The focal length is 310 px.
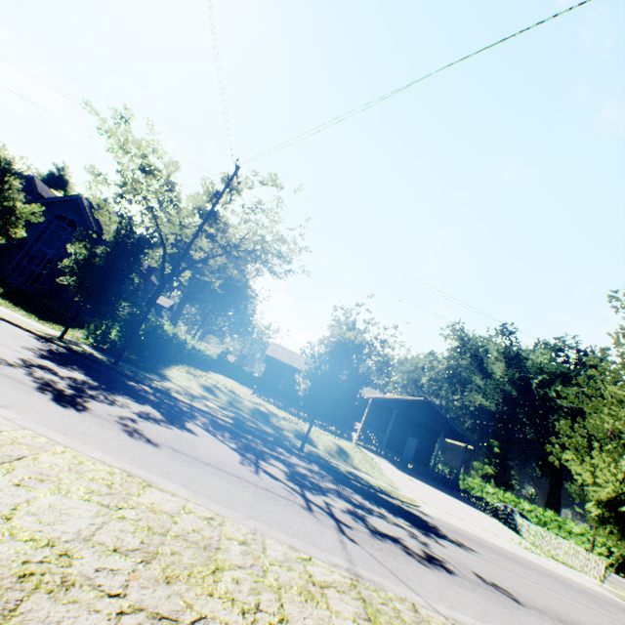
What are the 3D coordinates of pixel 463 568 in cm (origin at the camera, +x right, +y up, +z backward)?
(390, -663, -809)

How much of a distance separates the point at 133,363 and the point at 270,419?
29.5ft

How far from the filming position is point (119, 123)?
1639 centimetres

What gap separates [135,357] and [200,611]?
19.9 m

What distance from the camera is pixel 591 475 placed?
603 cm

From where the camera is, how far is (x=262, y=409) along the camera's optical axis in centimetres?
2161

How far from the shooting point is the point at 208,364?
47250mm

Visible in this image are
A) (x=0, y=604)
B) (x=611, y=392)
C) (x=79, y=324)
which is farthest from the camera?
(x=79, y=324)

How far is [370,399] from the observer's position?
28.6m

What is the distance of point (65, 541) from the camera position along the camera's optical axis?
9.30 feet

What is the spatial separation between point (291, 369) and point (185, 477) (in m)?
27.6

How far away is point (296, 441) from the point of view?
17000 millimetres

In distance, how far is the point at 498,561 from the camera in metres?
11.0

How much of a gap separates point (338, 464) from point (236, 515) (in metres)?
12.1

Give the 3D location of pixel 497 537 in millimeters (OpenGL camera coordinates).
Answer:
(10012, -12178, -16906)

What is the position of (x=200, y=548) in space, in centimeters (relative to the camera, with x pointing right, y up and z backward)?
(-129, -273, -362)

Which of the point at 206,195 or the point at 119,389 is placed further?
the point at 206,195

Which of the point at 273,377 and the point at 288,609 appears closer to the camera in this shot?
the point at 288,609

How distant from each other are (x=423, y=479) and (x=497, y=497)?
30377 millimetres

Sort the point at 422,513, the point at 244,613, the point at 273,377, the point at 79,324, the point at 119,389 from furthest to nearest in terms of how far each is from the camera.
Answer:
the point at 273,377, the point at 79,324, the point at 422,513, the point at 119,389, the point at 244,613

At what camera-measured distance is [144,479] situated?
15.4 feet

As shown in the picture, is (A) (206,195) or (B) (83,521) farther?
(A) (206,195)

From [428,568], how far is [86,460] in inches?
278
